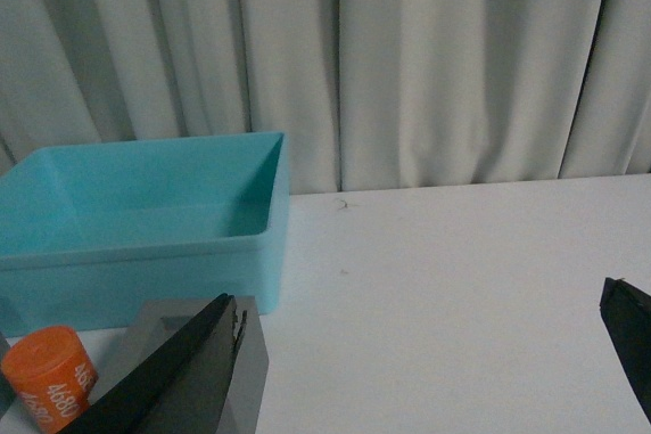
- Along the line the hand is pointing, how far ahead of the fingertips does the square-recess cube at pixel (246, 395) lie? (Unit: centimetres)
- roughly 14.1 centimetres
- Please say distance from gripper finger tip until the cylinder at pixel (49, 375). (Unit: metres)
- roughly 0.328 metres
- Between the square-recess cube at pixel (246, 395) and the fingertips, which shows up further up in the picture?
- the fingertips
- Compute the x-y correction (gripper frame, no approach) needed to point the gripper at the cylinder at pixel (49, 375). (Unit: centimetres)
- left 22.8 centimetres, then down 19.6 centimetres
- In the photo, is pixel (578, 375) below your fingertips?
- yes
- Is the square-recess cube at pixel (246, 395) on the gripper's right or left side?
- left
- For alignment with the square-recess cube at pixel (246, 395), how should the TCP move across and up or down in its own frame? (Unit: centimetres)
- left 9.7 centimetres, then down 22.9 centimetres
